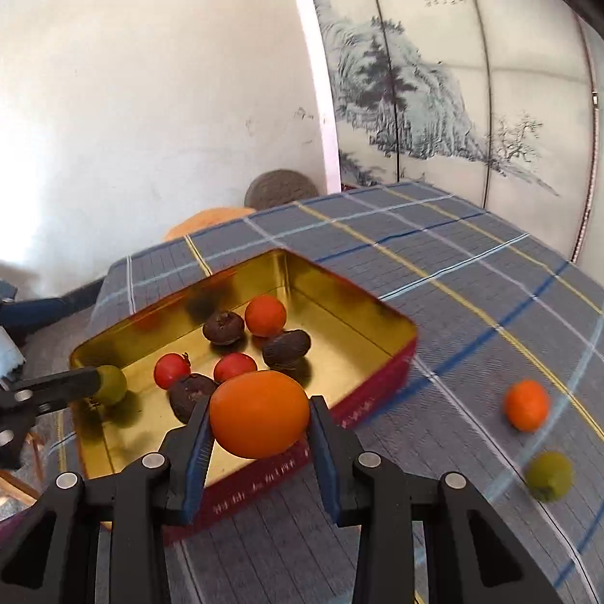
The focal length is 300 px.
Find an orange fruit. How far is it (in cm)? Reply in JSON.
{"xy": [258, 412], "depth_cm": 10.1}
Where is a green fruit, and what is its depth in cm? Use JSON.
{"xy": [113, 388], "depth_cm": 22.3}
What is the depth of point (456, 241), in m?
0.36
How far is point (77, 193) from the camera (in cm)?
127.6
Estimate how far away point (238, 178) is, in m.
1.55
